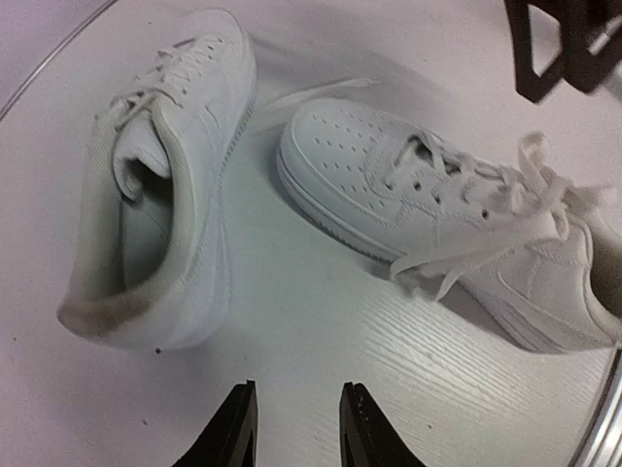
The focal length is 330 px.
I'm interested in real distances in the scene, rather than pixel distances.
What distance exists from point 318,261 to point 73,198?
220 millimetres

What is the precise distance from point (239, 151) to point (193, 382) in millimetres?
177

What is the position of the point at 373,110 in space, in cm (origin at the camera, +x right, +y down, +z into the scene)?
(4.7, -7.7, 20.6)

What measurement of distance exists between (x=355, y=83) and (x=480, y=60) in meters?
0.15

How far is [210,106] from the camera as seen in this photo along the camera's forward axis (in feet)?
0.57

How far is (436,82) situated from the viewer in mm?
275

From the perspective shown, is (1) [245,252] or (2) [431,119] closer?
(1) [245,252]

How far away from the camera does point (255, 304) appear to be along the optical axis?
22.1cm

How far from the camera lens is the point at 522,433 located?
18.7 centimetres

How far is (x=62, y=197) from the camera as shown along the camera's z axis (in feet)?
0.81

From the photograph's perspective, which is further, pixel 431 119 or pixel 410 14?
pixel 410 14

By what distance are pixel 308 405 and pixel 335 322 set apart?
0.06m

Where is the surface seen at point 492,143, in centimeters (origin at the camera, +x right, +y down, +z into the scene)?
(16.9, -7.5, 25.7)

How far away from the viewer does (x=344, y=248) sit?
23.1 cm

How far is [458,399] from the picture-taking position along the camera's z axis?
0.652 ft

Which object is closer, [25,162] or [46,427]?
[46,427]

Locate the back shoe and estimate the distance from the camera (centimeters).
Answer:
(186, 186), 14.8 centimeters

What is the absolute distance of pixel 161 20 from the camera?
0.31 m
